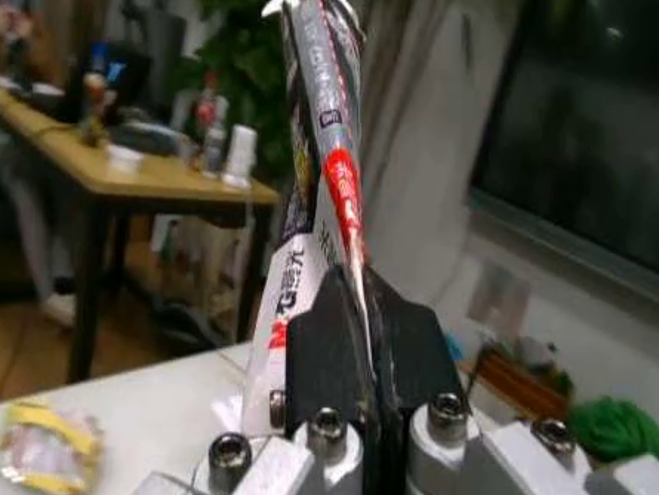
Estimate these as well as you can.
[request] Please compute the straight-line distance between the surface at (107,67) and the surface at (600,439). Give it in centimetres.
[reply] Just about 202.2 cm.
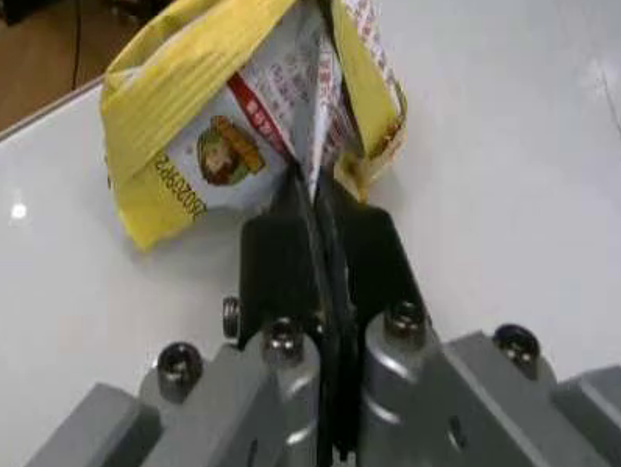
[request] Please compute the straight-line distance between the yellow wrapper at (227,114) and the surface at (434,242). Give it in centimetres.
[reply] Just about 6.0 cm.
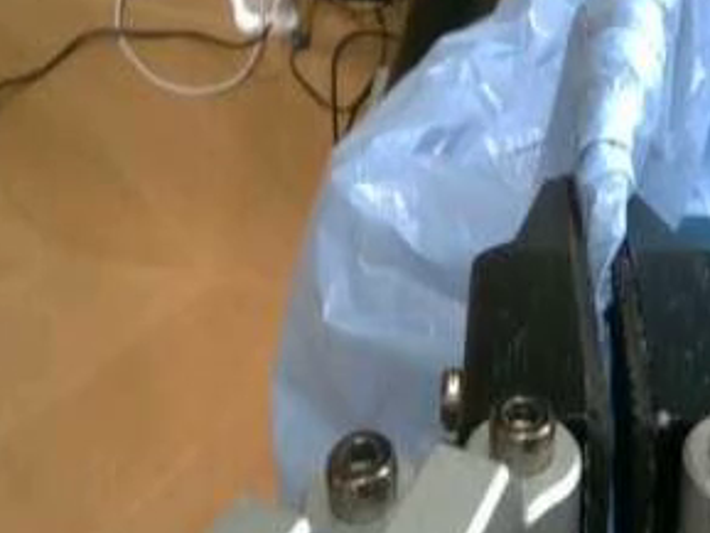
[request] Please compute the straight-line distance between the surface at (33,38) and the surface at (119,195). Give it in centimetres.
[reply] Just about 25.1 cm.
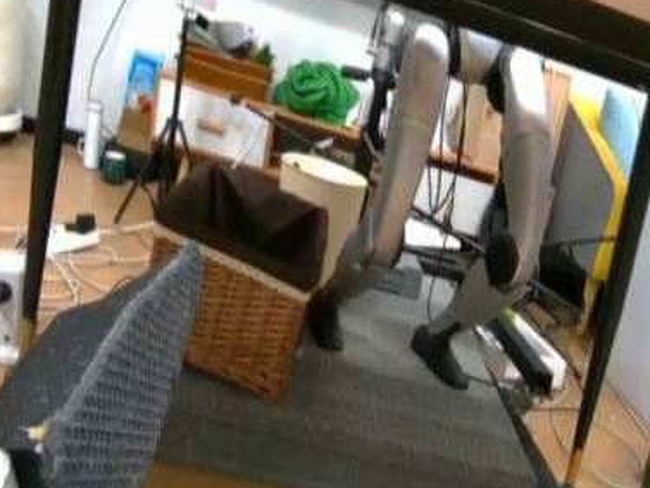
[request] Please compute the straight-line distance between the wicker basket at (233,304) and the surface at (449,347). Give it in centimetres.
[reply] Just about 59.0 cm.
